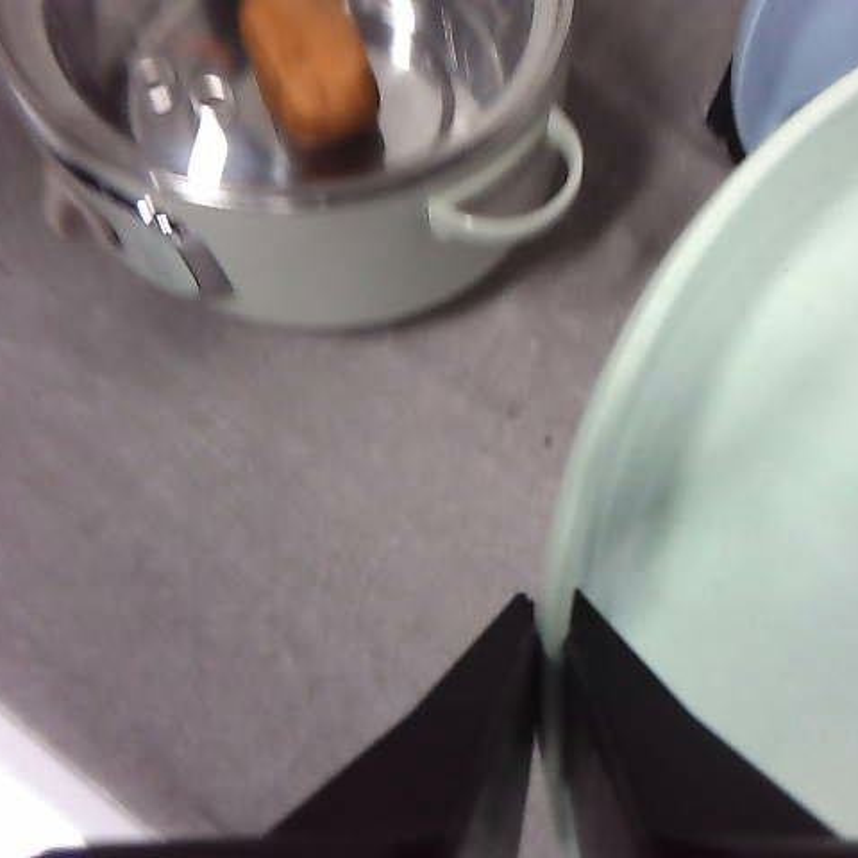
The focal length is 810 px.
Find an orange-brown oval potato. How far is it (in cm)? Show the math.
Position in the image: (302, 43)
Edge pixels: (258, 83), (364, 45)
Apparent size = sqrt((364 - 258)**2 + (83 - 45)**2) = 113 px
Actual size ~ 5.2 cm
Distance from the camera = focal length * actual size / apparent size = 810 * 5.2 / 113 = 37.3 cm
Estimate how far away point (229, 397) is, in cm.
41.4
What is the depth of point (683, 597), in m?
0.154
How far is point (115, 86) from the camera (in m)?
0.372
